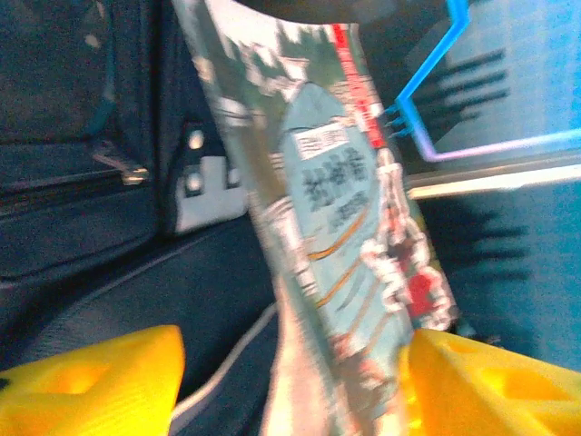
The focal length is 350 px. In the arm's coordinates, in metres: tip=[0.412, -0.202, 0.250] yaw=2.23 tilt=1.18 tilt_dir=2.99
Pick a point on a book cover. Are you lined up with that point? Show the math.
Book cover: pixel (345, 209)
Going straight down, the gripper lands at: (30, 322)
Offset right in the image: about 0.090 m
Offset up in the image: about 0.059 m
Image right, in the arm's axes = (cos(yaw), sin(yaw)) = (cos(2.23), sin(2.23)) = (-0.612, 0.790)
Image up, in the arm's axes = (-sin(yaw), cos(yaw)) = (-0.790, -0.612)
Move = offset right * image right + offset up * image up = 0.090 * (-0.612, 0.790) + 0.059 * (-0.790, -0.612) = (-0.102, 0.035) m
New position = tip + move = (0.412, -0.202) + (-0.102, 0.035) = (0.310, -0.167) m
Length of the move = sqrt((-0.102)^2 + 0.035^2) = 0.108 m
Lined up (within 0.02 m)? 0.108 >= 0.02, so no
